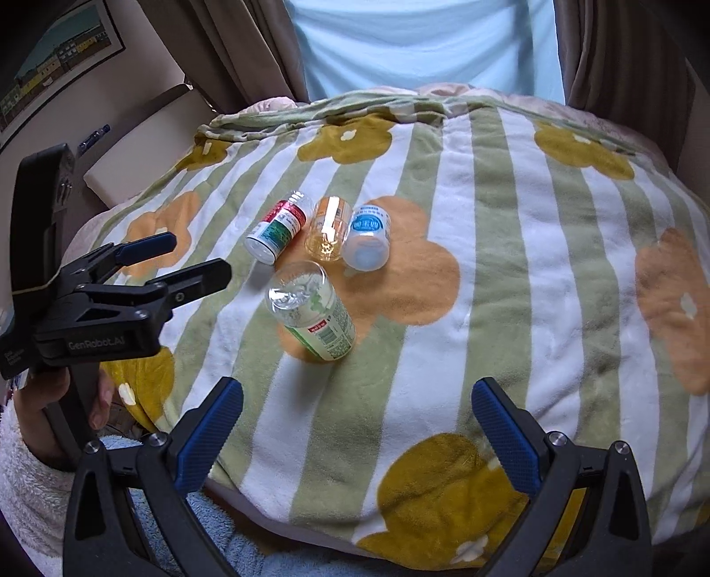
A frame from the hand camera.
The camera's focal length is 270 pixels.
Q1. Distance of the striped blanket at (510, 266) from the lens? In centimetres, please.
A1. 31.0 cm

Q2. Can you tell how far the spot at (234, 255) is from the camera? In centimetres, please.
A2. 46.6 cm

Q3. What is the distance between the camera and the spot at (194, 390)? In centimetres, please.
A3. 33.3 cm

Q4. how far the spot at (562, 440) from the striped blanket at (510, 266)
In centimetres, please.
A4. 29.6 cm

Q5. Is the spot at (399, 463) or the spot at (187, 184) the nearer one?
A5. the spot at (399, 463)

